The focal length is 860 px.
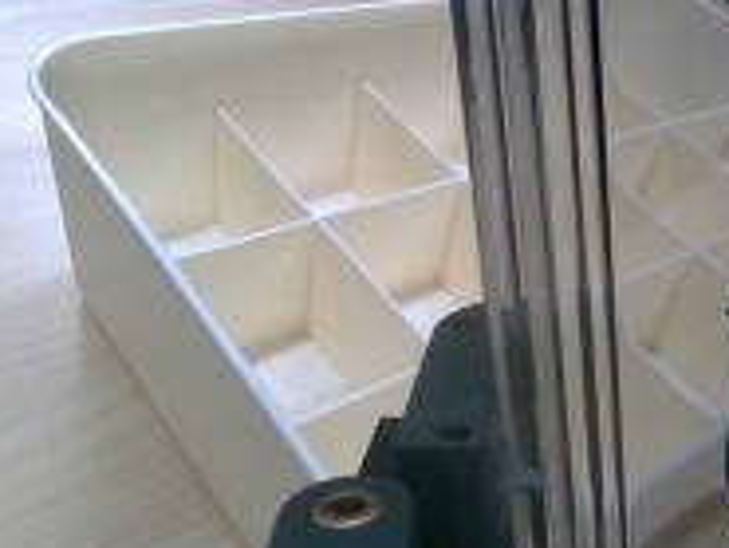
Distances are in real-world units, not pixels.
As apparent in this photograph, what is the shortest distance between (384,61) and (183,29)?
0.265 feet

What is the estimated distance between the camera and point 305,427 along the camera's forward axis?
214mm

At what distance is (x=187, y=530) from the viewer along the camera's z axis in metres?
0.24

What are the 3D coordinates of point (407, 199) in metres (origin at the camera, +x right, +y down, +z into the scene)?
(0.015, -0.024, 0.282)

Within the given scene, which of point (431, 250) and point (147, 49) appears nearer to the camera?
point (147, 49)

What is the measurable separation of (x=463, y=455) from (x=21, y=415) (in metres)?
0.21

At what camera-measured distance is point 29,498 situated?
24.2 cm

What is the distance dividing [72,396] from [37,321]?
0.104 ft

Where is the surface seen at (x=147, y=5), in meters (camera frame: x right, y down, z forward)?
(-0.098, -0.126, 0.439)

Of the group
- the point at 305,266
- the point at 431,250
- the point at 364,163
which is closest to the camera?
the point at 305,266

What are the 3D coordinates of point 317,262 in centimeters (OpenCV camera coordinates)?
(-1.3, -0.3, 27.1)

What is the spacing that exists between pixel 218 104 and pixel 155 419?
105 millimetres

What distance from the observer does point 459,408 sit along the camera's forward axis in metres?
0.08

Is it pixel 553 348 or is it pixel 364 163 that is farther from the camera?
pixel 364 163

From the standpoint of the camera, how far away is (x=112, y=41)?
26.4 cm

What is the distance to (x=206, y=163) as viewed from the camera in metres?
0.31

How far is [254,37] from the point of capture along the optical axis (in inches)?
11.47

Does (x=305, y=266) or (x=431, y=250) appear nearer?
(x=305, y=266)

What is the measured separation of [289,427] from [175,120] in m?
0.15

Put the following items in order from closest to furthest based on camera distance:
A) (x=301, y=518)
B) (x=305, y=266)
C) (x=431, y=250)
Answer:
(x=301, y=518) → (x=305, y=266) → (x=431, y=250)

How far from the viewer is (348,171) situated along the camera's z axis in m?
0.34

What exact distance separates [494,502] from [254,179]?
0.23 m

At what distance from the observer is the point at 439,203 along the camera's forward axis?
292 mm
